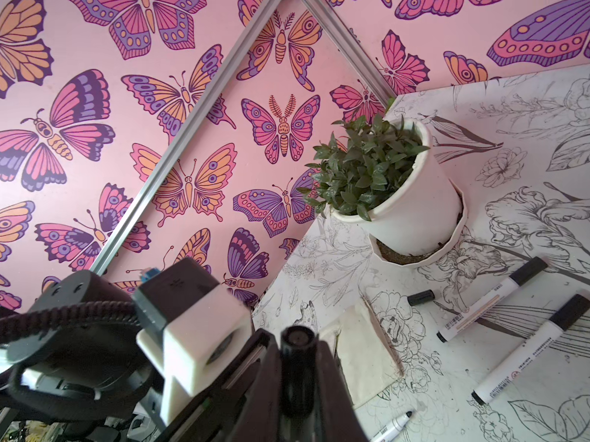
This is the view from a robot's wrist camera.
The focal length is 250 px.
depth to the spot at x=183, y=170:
24.6 in
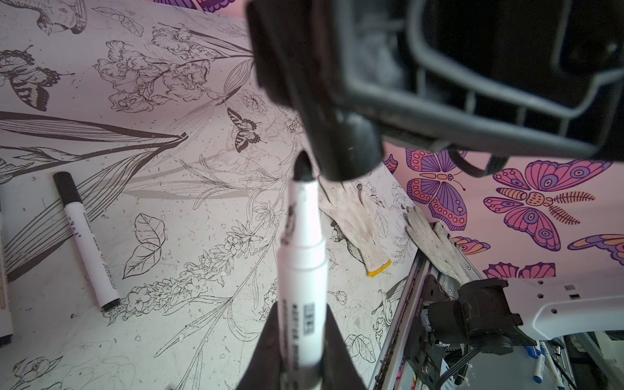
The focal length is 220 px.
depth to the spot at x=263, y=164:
15.1 in
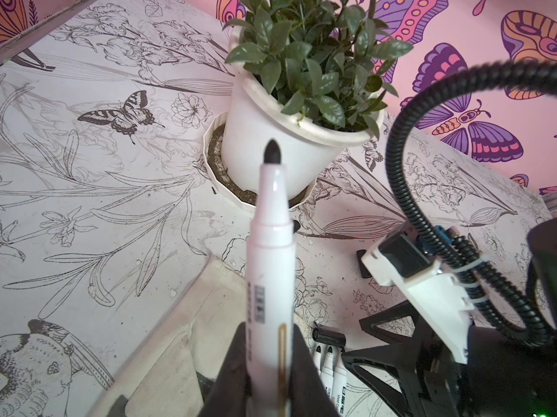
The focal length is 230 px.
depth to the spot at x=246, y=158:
10.0 in
